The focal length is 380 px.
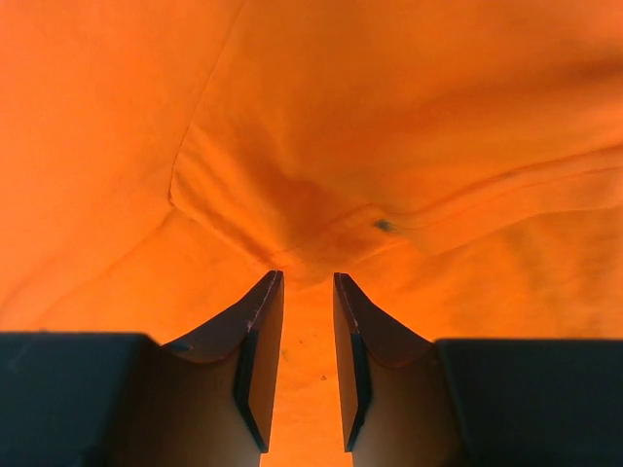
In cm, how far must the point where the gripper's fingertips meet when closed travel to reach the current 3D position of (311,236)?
2.9

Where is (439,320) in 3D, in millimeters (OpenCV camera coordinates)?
(60, 42, 181)

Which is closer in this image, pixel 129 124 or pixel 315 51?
pixel 315 51

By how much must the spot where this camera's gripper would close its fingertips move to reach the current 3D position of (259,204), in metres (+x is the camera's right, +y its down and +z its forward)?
(-0.021, -0.031, 0.020)

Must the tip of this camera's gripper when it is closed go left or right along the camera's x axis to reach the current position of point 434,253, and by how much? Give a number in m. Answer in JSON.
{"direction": "right", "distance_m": 0.054}

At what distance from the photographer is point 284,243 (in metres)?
0.177

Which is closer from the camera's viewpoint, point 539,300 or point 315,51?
point 315,51

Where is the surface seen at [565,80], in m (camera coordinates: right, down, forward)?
(0.082, -0.049, 0.122)

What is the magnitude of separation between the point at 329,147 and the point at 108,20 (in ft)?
0.322

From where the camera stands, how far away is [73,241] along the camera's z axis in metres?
0.209

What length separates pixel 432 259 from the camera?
0.545 feet

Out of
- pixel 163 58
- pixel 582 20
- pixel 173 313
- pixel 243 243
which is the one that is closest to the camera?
pixel 582 20

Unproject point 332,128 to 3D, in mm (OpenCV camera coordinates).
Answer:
(7, -40, 146)

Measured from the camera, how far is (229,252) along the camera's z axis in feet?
0.617

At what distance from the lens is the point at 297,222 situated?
0.170 metres

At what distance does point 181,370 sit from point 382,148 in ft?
0.395

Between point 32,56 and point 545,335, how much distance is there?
0.843 feet

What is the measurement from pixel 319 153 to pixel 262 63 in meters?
0.039

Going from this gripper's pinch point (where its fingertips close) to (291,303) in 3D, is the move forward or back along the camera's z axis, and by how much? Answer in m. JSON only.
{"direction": "forward", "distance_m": 0.046}

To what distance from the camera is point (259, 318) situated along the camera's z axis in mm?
94

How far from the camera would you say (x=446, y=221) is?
0.154 metres

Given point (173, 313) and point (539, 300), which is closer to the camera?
point (539, 300)

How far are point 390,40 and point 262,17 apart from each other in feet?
0.148

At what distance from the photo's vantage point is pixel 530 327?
17.2 cm

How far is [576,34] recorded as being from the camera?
115mm

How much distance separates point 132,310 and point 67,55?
0.139m

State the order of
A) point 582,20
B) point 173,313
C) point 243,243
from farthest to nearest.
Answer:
1. point 173,313
2. point 243,243
3. point 582,20
